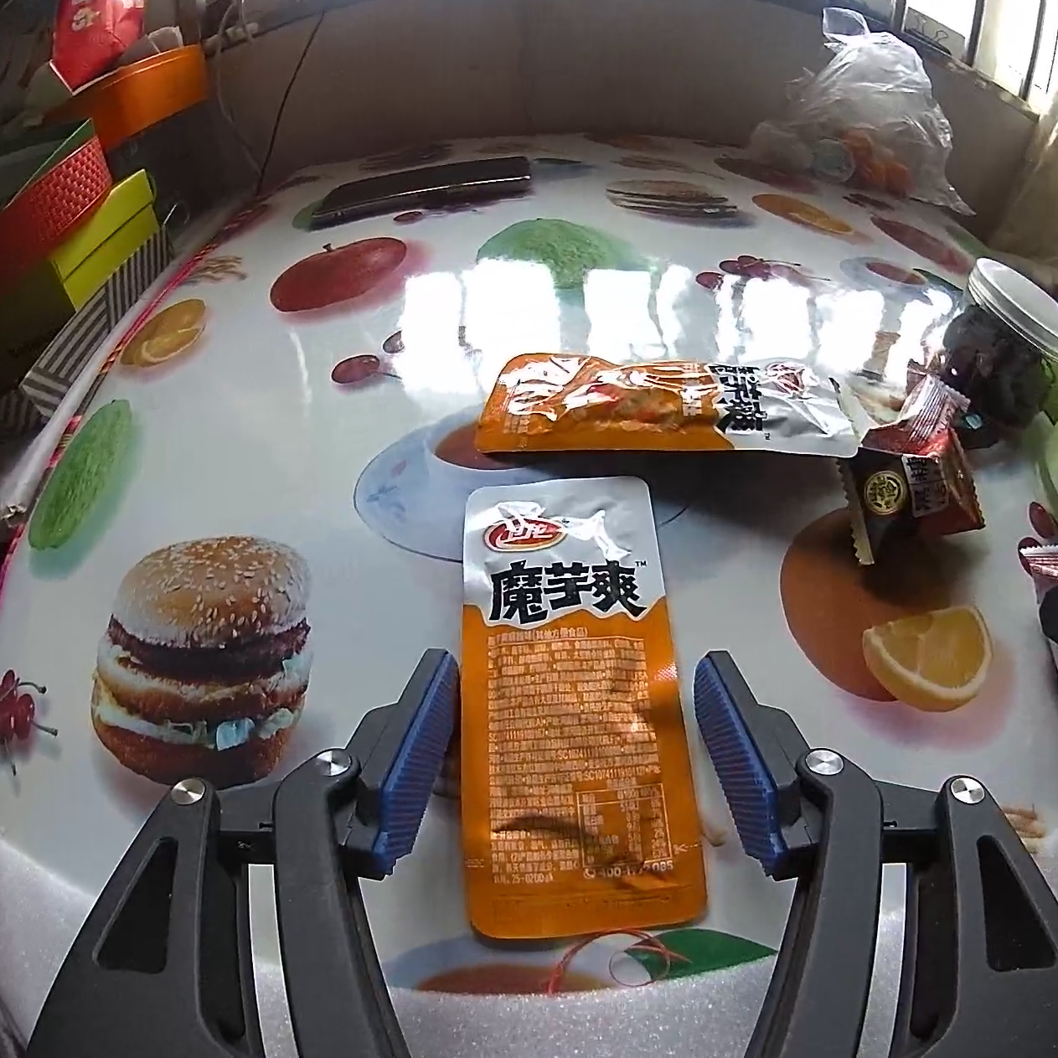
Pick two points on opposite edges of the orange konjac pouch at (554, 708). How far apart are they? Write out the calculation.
Real size ≈ 5.3 cm
Endpoints: (460, 719), (679, 695)
Size in pixels = sqrt((679 - 460)^2 + (719 - 695)^2) = 220 px
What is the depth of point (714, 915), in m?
0.092
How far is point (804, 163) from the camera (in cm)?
37.9
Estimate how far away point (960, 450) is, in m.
0.148
